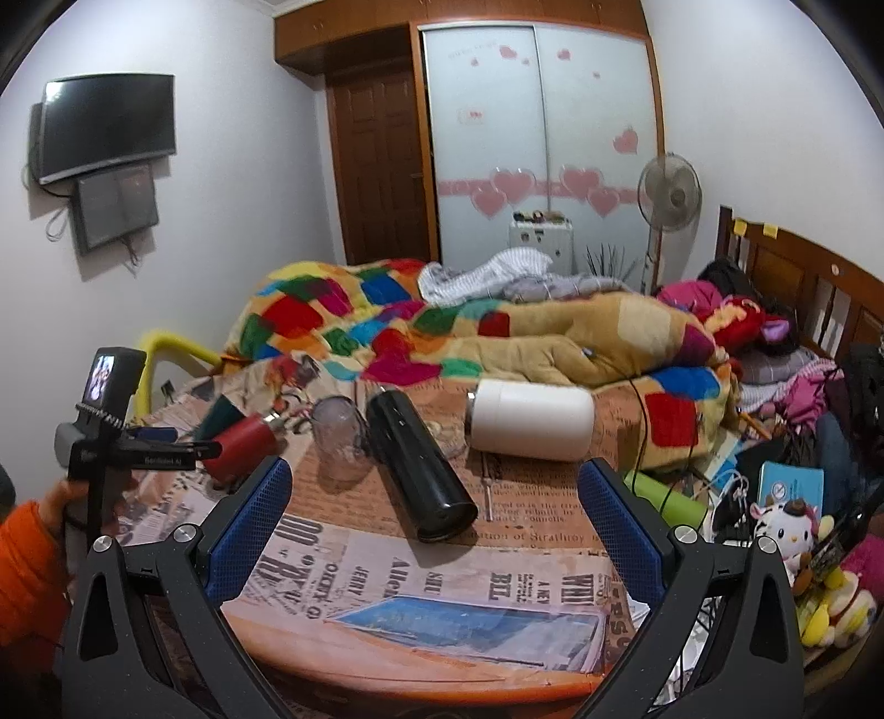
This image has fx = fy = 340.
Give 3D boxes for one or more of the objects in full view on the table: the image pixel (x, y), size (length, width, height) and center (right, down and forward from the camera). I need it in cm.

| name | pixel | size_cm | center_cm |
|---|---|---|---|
| black bottle | [435, 499] | [18.0, 6.0, 6.2] | [-3.3, 11.6, 35.8] |
| white bottle | [551, 422] | [13.6, 5.2, 8.5] | [9.8, 8.0, 36.9] |

